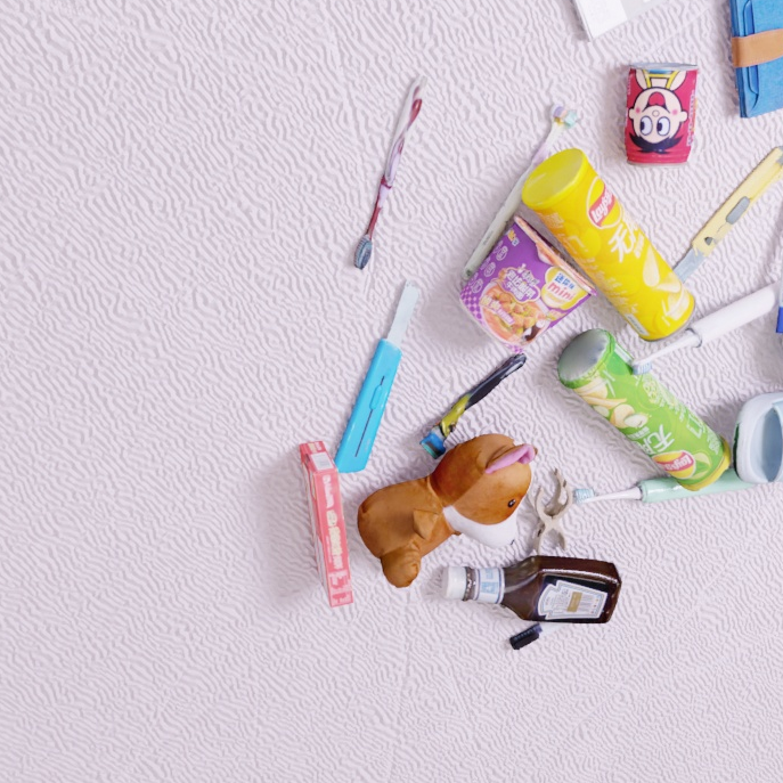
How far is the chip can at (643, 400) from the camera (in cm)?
111.0
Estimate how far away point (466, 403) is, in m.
1.063
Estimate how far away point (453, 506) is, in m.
0.990
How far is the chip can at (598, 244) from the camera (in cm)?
102.1
